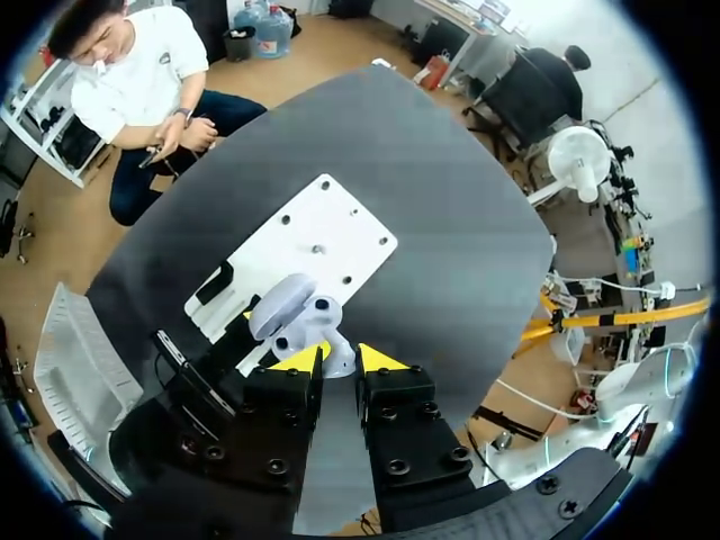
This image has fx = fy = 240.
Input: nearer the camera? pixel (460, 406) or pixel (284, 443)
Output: Pixel (284, 443)
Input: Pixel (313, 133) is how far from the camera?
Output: 373 mm
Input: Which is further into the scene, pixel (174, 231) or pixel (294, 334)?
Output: Pixel (174, 231)
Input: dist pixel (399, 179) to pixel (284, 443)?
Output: 403 mm
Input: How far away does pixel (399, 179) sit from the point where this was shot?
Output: 387 mm
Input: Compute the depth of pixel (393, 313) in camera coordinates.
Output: 344 mm
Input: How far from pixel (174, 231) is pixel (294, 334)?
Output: 306 mm
